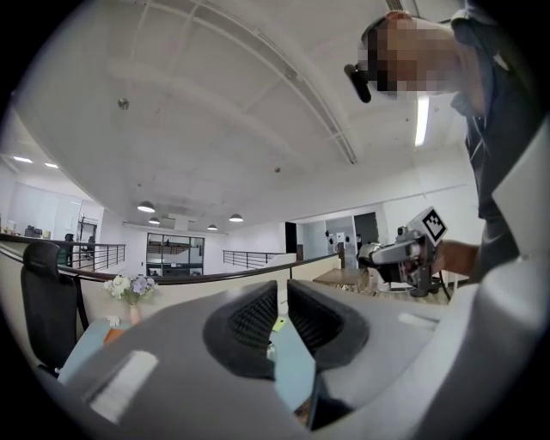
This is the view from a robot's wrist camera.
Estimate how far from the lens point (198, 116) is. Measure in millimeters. The depth is 1961 mm.
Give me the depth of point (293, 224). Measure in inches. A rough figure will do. Depth: 219 in.
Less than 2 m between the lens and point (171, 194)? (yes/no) no
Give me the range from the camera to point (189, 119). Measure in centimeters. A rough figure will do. Point (189, 119) sits about 196 cm away.
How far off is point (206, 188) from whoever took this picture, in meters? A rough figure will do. Looks like 4.58 m.
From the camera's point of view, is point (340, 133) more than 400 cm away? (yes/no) no
